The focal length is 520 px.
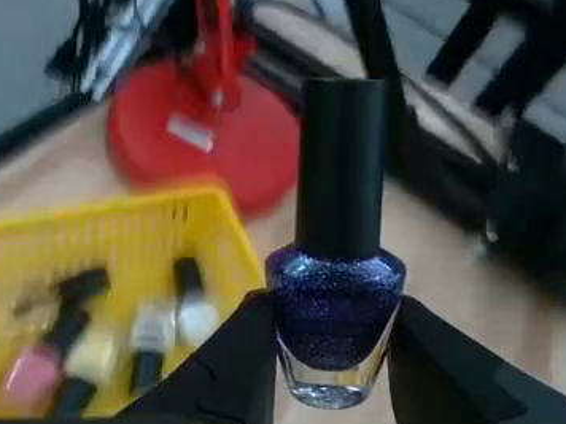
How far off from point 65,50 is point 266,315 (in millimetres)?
409

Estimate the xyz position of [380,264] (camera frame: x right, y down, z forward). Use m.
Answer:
(0.018, 0.009, 0.092)

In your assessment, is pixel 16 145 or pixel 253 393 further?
pixel 16 145

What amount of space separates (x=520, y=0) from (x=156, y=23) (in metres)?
0.533

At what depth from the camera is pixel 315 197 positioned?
0.297 ft

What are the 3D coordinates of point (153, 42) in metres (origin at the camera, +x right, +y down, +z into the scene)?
(-0.097, -0.127, 0.388)

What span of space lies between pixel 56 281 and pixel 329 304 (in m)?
0.225

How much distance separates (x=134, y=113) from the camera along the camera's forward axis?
0.355 m

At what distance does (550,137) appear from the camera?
51.0cm

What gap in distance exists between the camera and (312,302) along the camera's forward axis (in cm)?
9.0

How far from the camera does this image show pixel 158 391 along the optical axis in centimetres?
6.5

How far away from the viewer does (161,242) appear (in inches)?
11.81

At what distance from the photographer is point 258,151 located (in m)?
0.370

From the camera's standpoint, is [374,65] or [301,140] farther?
[374,65]

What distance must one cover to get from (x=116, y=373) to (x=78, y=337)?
0.028 metres

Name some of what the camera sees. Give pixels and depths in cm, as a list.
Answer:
- basket (134, 283): 29.9 cm
- glittery blue nail polish bottle (334, 297): 8.9 cm

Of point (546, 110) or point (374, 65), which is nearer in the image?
point (374, 65)

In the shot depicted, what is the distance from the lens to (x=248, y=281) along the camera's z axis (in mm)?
274
